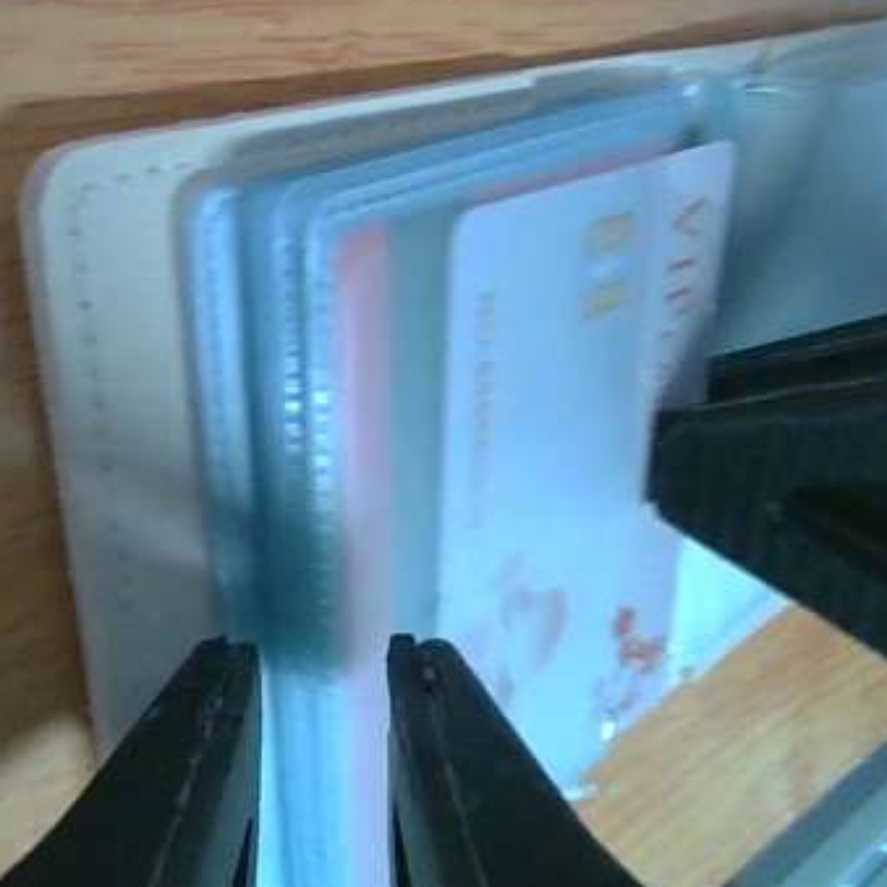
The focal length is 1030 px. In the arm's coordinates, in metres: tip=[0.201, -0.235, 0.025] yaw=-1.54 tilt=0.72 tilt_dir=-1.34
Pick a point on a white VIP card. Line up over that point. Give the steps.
White VIP card: at (584, 276)
Where the gripper would land: (289, 667)
Gap right in the image ≈ 0.040 m
Gap up in the image ≈ 0.033 m
Image right, in the arm's axes = (cos(yaw), sin(yaw)) = (cos(-1.54), sin(-1.54)) = (0.031, -1.000)
Image up, in the arm's axes = (-sin(yaw), cos(yaw)) = (1.000, 0.031)
Move = gap right * image right + gap up * image up = 0.040 * (0.031, -1.000) + 0.033 * (1.000, 0.031) = (0.034, -0.039) m
Goal = tip + move = (0.201, -0.235) + (0.034, -0.039) = (0.235, -0.274) m
Distance to move = sqrt(0.034^2 + (-0.039)^2) = 0.052 m
Lined up before the move (within 0.02 m)? 0.052 >= 0.02, so no
